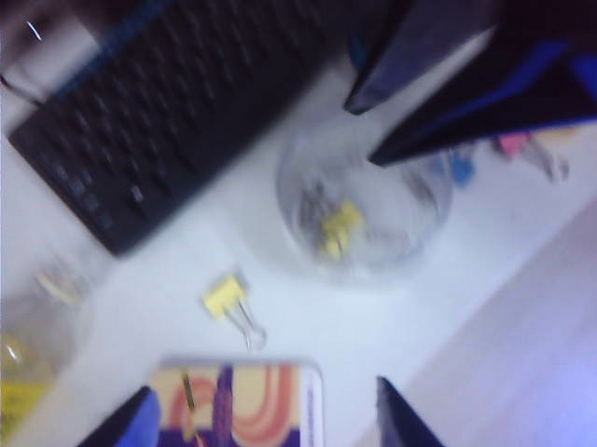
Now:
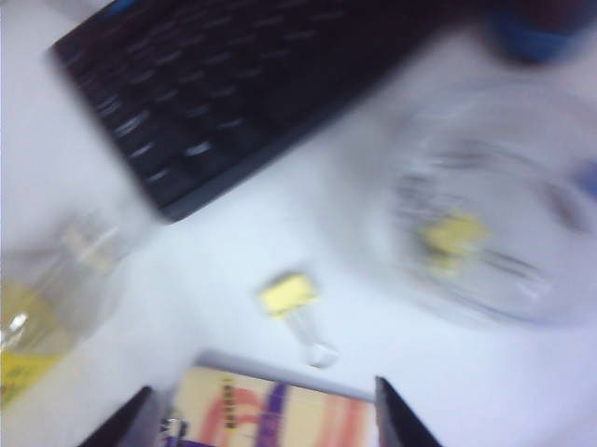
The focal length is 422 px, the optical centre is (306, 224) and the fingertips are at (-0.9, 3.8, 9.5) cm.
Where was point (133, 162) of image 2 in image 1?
[87, 214]
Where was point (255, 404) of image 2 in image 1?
[209, 388]
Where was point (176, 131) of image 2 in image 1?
[118, 185]
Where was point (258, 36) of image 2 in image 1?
[175, 102]
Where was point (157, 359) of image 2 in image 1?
[128, 370]
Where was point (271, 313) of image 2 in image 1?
[214, 313]
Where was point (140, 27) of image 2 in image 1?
[80, 107]
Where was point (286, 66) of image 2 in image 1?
[198, 125]
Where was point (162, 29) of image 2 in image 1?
[99, 104]
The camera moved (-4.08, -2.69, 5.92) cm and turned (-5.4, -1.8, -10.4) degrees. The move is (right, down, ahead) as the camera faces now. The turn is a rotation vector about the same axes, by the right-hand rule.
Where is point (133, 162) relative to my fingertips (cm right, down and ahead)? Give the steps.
Match in image 1: (87, 214)
Lens distortion: small
Corrected for the turn = (87, 214) rotated by (5.4, 1.8, 10.4) degrees = (110, 137)
Disparity in y = 137 - 162 = -25 px
Pixels from centre = 137 - 224 = -87 px
Depth = (focal length · move down - pixels from centre · move ahead) / disparity = (422 · (-2.69) - (-87) · 5.92) / (-25) = (-1135.18 - (-515.04)) / (-25) = -620.14 / (-25) = 24.8 cm
Right of the camera = (x - centre x) · depth / focal length = (133 - 306) · 24.8 / 422 = -10.2 cm
Down from the camera = (y - centre y) · depth / focal length = (162 - 224) · 24.8 / 422 = -3.6 cm
From the fingertips = (right, down, depth) - fingertips = (-10.2, -3.6, 24.8) - (-0.9, 3.8, 9.5) = (-9.3, -7.4, 15.3) cm
Between the fingers? no
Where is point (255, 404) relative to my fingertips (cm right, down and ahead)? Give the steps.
Match in image 1: (209, 388)
Lens distortion: small
Corrected for the turn = (209, 388) rotated by (5.4, 1.8, 10.4) degrees = (202, 325)
Disparity in y = 325 - 404 = -79 px
Pixels from centre = 325 - 224 = 101 px
Depth = (focal length · move down - pixels from centre · move ahead) / disparity = (422 · (-2.69) - 101 · 5.92) / (-79) = (-1135.18 - 597.92) / (-79) = -1733.1 / (-79) = 21.9 cm
Right of the camera = (x - centre x) · depth / focal length = (255 - 306) · 21.9 / 422 = -2.6 cm
Down from the camera = (y - centre y) · depth / focal length = (404 - 224) · 21.9 / 422 = 9.3 cm
From the fingertips = (right, down, depth) - fingertips = (-2.6, 9.3, 21.9) - (-0.9, 3.8, 9.5) = (-1.7, 5.5, 12.4) cm
Between the fingers? no
